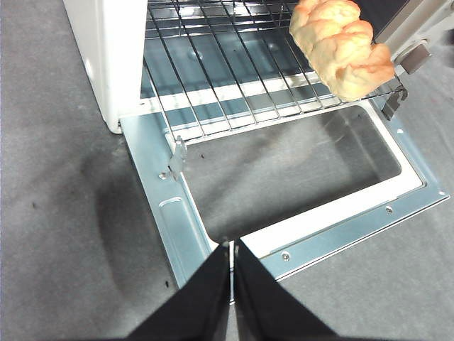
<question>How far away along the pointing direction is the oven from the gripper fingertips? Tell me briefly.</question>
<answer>Roughly 22.0 cm.</answer>
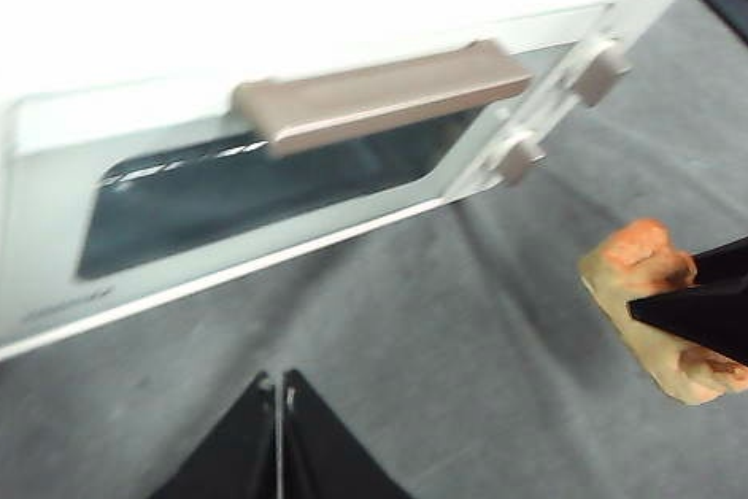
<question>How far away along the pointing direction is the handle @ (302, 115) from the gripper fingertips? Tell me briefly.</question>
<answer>Roughly 13.6 cm.</answer>
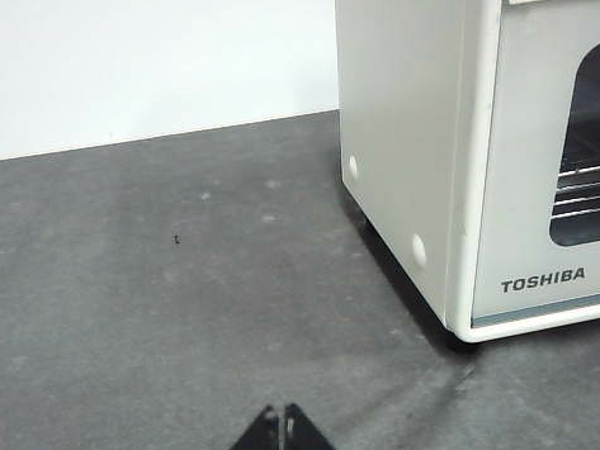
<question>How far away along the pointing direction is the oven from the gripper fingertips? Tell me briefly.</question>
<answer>Roughly 12.5 cm.</answer>
